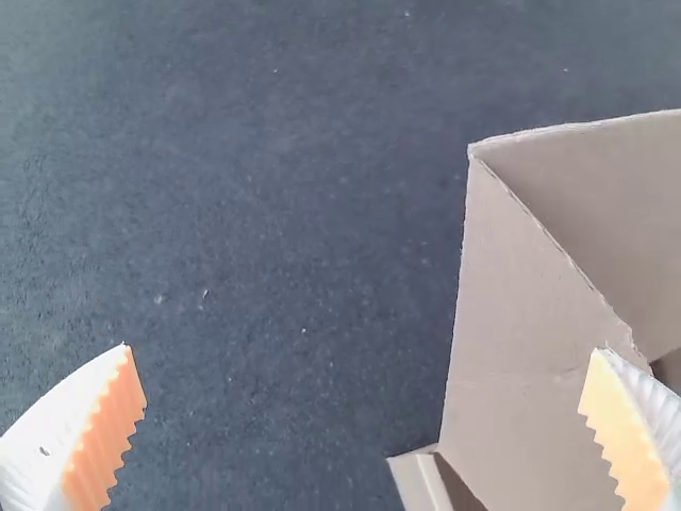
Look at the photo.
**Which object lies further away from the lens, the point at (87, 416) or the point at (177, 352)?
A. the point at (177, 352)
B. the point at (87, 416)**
A

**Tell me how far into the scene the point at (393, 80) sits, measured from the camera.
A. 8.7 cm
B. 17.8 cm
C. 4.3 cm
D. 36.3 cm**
D

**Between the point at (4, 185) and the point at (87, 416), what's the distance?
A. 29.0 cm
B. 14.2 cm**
A

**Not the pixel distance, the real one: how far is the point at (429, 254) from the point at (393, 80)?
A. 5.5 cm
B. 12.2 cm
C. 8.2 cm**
B

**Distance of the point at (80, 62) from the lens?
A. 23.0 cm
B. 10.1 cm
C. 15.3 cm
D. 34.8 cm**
D

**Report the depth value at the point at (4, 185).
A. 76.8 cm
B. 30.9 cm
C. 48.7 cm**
B

